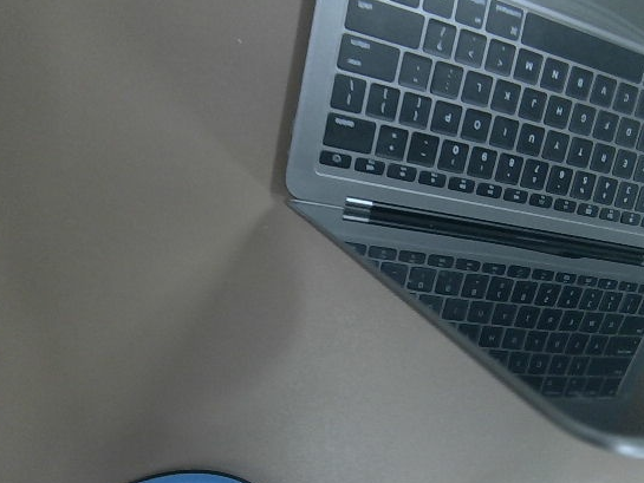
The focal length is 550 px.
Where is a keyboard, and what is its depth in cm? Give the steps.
Position in the image: (468, 95)
Edges: (504, 205), (542, 15)
Span in the image = √((542 - 504)² + (205 - 15)²) = 194 px
Real span ≈ 10.3 cm
Depth = focal length × real span / span in the image = 550 × 10.3 / 194 = 29.2 cm
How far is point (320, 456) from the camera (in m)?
0.324
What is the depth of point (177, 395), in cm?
28.3
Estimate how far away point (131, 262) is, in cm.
25.9
